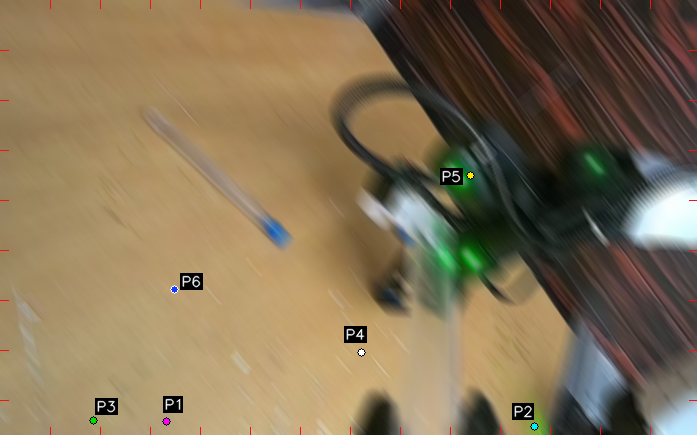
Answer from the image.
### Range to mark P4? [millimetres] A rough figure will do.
approximately 460mm

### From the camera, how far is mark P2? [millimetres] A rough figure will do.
approximately 575mm

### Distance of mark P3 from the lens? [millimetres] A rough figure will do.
approximately 311mm

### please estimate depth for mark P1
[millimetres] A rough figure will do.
approximately 334mm

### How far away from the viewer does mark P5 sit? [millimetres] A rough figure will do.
approximately 324mm

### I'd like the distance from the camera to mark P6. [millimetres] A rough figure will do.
approximately 378mm

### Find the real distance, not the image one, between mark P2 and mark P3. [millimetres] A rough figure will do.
approximately 509mm

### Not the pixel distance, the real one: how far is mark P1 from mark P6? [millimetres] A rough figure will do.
approximately 91mm

